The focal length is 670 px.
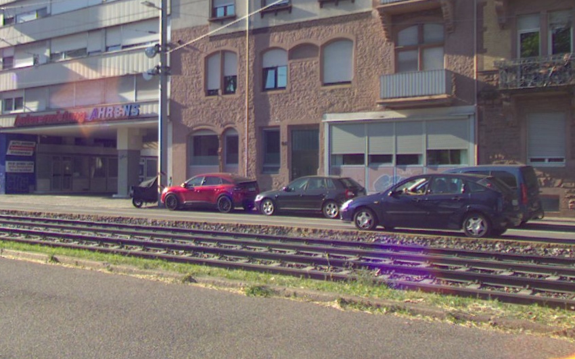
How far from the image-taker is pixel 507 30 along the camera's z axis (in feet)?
83.0

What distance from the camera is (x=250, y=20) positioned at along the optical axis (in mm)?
30856

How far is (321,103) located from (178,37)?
866 cm

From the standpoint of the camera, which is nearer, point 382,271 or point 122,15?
point 382,271

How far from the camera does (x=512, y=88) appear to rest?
2442cm

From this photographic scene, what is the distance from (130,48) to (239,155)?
31.1 ft

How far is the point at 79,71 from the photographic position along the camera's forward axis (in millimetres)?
36657

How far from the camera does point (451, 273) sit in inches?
411

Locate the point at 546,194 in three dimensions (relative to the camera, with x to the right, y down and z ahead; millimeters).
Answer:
(5367, 287, 15686)

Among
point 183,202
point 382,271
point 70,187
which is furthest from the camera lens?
point 70,187

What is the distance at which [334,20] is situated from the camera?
2880 cm

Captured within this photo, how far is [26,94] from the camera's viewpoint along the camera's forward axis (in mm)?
39439

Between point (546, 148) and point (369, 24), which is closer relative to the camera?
point (546, 148)

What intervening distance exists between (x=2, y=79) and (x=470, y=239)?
34.6 m

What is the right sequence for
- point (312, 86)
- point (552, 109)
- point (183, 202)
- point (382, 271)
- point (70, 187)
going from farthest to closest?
point (70, 187), point (312, 86), point (183, 202), point (552, 109), point (382, 271)

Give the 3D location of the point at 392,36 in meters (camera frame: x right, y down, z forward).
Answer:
(4.00, -5.47, 27.55)

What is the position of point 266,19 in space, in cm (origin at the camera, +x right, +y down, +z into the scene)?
(-97, -697, 3045)

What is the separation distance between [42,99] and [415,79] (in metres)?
22.9

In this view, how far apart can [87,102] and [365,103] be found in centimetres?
1661

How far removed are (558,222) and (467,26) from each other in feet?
39.7

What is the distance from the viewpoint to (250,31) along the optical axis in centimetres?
3087

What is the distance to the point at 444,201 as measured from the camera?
16462 millimetres

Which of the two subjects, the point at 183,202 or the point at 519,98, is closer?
the point at 519,98
